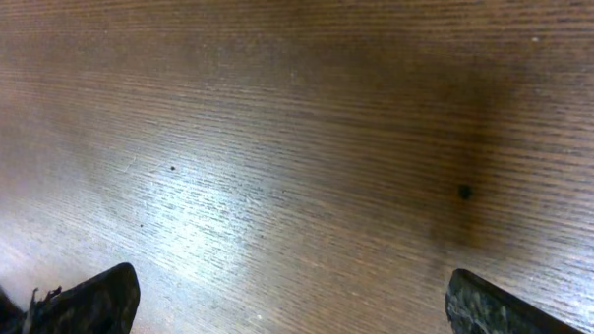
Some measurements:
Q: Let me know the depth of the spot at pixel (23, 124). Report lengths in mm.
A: 252 millimetres
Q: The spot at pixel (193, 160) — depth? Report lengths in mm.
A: 165 millimetres
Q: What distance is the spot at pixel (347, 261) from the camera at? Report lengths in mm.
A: 133 millimetres
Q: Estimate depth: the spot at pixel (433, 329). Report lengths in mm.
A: 121 millimetres
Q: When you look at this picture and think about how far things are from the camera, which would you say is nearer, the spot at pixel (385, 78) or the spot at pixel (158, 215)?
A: The spot at pixel (385, 78)
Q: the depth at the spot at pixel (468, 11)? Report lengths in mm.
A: 96 millimetres
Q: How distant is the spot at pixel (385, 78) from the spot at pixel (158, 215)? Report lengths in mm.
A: 149 millimetres
